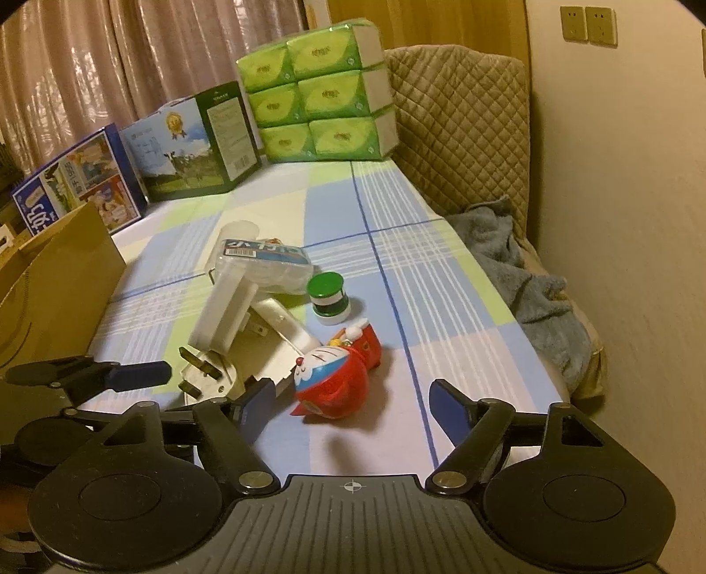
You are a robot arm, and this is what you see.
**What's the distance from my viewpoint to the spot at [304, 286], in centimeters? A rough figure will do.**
29 centimeters.

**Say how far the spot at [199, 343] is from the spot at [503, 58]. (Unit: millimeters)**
831 millimeters.

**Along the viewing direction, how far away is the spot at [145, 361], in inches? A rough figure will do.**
11 inches.

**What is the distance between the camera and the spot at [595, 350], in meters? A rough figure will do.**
0.56 meters.

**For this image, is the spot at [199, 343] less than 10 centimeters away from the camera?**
Nope.

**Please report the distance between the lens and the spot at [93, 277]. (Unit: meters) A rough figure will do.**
0.35 meters.

